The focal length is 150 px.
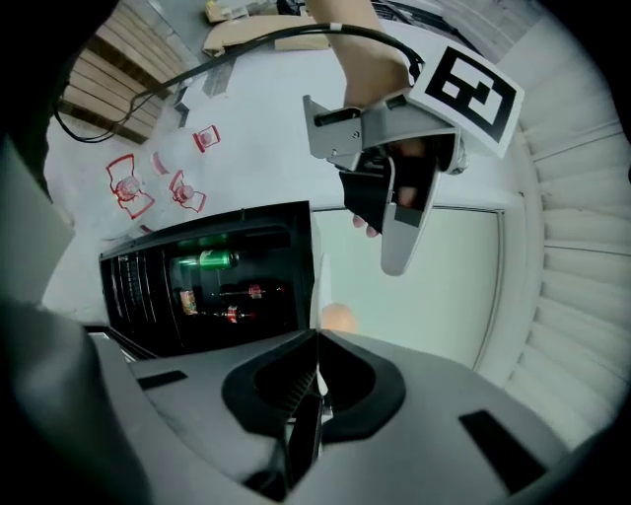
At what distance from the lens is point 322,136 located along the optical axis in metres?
0.101

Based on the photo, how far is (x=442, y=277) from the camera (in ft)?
2.852

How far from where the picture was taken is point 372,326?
96.2 centimetres

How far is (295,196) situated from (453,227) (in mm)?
1065

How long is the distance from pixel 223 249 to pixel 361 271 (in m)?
0.766

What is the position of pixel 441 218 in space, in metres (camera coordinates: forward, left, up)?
(0.822, -0.828, 0.237)

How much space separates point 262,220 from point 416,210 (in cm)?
21.5

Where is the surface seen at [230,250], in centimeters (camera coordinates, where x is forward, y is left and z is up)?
(43.1, 27.9, 1.1)

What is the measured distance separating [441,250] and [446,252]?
0.157 ft

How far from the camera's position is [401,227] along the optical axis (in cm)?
10.1

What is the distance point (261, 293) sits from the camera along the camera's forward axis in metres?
0.530

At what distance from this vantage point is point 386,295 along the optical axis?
0.922 m

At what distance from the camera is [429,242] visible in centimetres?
85.0

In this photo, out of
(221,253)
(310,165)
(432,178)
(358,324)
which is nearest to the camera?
(432,178)

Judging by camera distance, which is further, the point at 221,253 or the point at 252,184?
the point at 252,184

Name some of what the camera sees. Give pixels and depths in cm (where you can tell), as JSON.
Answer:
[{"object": "egg", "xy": [338, 318]}, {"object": "plate", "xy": [315, 287]}, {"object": "green can", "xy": [201, 259], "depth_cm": 40.8}]

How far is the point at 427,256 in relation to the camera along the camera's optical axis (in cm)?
86.4

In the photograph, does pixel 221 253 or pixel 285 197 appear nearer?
pixel 221 253
